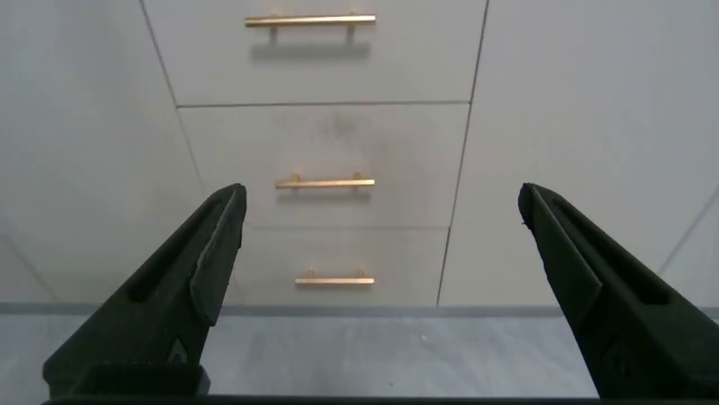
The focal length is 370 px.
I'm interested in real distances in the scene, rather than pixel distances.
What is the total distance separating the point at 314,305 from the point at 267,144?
419mm

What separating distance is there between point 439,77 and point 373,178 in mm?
186

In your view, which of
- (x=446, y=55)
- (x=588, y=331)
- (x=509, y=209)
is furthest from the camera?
(x=509, y=209)

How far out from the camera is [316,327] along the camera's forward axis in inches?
32.27

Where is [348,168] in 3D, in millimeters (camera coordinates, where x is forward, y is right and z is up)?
(577, -14, 53)

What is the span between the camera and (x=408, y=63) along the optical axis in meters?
0.471

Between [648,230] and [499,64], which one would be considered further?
[648,230]

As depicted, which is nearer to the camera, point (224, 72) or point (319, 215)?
point (224, 72)

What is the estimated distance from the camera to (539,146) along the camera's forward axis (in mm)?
557

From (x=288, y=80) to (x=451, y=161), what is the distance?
0.886 feet

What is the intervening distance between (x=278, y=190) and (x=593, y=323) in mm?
553

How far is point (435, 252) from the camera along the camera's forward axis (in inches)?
27.75

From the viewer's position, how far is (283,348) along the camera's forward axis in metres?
0.788

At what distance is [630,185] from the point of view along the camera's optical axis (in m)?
0.613

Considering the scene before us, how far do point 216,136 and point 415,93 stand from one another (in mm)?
294

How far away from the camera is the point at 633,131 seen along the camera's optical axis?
21.31 inches

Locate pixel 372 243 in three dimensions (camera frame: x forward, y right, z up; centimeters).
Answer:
(68.7, 2.8, -7.8)

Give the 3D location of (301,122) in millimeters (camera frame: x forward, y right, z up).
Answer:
(525, -80, 114)

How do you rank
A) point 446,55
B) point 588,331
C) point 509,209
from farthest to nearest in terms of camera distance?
point 509,209 → point 446,55 → point 588,331

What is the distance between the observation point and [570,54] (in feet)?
1.526

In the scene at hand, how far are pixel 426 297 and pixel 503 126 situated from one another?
41.8cm

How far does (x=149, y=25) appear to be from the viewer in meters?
0.440

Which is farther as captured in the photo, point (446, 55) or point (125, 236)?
point (125, 236)
